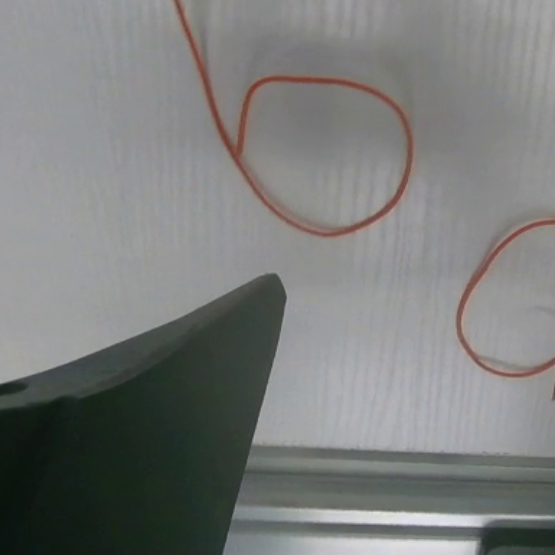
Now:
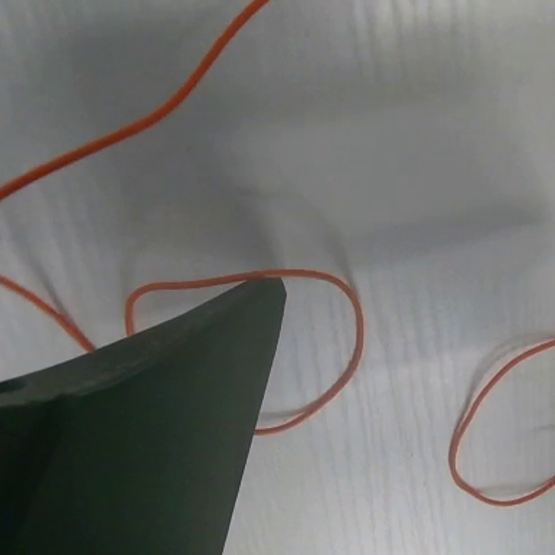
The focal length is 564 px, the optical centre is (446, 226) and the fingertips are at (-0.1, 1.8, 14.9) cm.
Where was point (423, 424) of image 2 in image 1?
[443, 267]
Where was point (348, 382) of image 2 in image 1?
[392, 209]
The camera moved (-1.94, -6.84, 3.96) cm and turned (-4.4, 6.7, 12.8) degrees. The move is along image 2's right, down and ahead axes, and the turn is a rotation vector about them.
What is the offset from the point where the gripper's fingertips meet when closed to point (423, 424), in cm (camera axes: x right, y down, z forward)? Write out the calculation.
Match in image 1: (443, 267)
Lens distortion: small
With the camera's turn undone = (443, 267) rotated by (4.4, -6.7, -12.8) degrees = (382, 231)
Shift in y = 231 - 424 = -193 px
Pixels from centre = 231 - 226 = 5 px
Depth = (focal length · move down - pixels from centre · move ahead) / shift = (564 · (-6.84) - 5 · 3.96) / (-193) = (-3857.76 - 19.8) / (-193) = -3877.56 / (-193) = 20.1 cm
Right of the camera = (x - centre x) · depth / focal length = (423 - 446) · 20.1 / 564 = -0.8 cm
Down from the camera = (y - centre y) · depth / focal length = (424 - 226) · 20.1 / 564 = 7.1 cm
Offset = (right, down, depth) - fingertips = (-0.8, 7.1, 20.1) - (-0.1, 1.8, 14.9) = (-0.7, 5.3, 5.2) cm
Is that point where the fingertips would close? no
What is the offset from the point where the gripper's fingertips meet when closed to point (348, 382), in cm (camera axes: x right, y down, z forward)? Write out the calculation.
Match in image 1: (392, 209)
Lens distortion: small
With the camera's turn undone = (392, 209) rotated by (4.4, -6.7, -12.8) degrees = (317, 185)
Shift in y = 185 - 382 = -197 px
Pixels from centre = 185 - 226 = -41 px
Depth = (focal length · move down - pixels from centre · move ahead) / shift = (564 · (-6.84) - (-41) · 3.96) / (-197) = (-3857.76 - (-162.36)) / (-197) = -3695.4 / (-197) = 18.8 cm
Right of the camera = (x - centre x) · depth / focal length = (348 - 446) · 18.8 / 564 = -3.3 cm
Down from the camera = (y - centre y) · depth / focal length = (382 - 226) · 18.8 / 564 = 5.2 cm
Offset = (right, down, depth) - fingertips = (-3.3, 5.2, 18.8) - (-0.1, 1.8, 14.9) = (-3.2, 3.4, 3.9) cm
Is that point where the fingertips would close? no
